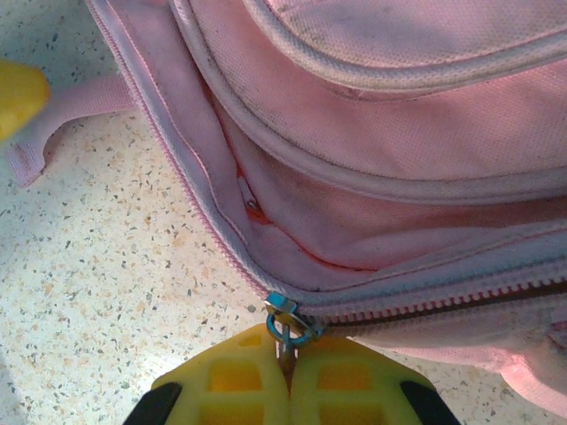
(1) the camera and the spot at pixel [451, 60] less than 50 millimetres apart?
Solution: no
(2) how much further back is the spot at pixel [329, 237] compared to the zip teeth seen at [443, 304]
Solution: 38 millimetres
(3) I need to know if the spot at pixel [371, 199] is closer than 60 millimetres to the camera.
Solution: no
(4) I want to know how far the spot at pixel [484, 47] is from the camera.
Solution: 94 millimetres
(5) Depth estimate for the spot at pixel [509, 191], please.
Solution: 107 millimetres
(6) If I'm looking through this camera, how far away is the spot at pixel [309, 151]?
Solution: 117 millimetres
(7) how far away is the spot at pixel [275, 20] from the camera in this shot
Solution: 106 millimetres
